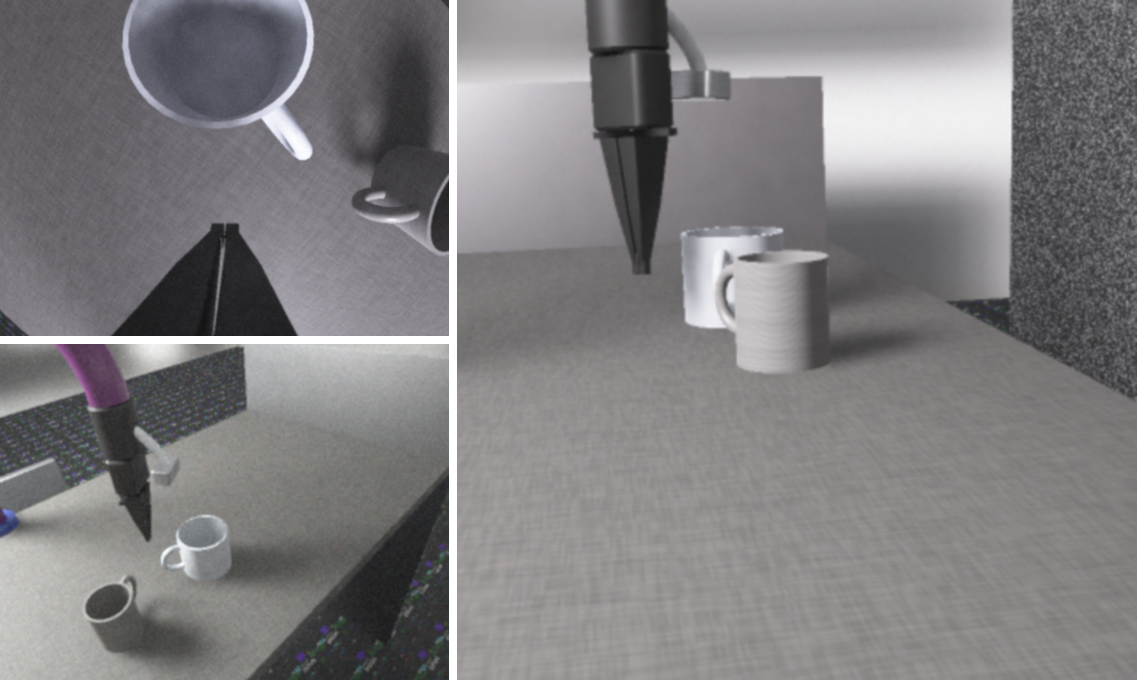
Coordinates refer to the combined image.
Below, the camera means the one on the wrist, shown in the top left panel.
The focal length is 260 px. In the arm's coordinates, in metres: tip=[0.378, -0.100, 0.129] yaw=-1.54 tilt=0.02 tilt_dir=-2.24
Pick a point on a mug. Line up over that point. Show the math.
Mug: at (221, 43)
Spot straight below the gripper: (226, 198)
Error right in the picture ≈ -0.002 m
Error up in the picture ≈ 0.117 m
Picture right, in the arm's axes = (cos(yaw), sin(yaw)) = (cos(-1.54), sin(-1.54)) = (0.031, -1.000)
Picture up, in the arm's axes = (-sin(yaw), cos(yaw)) = (1.000, 0.031)
Move = error right × picture right + error up × picture up = -0.002 × (0.031, -1.000) + 0.117 × (1.000, 0.031) = (0.117, 0.006) m
Goal = tip + move = (0.378, -0.100) + (0.117, 0.006) = (0.495, -0.094) m
Distance to move = √(0.117² + 0.006²) = 0.117 m
Lined up already (within 0.02 m)? 0.117 ≥ 0.02, so no
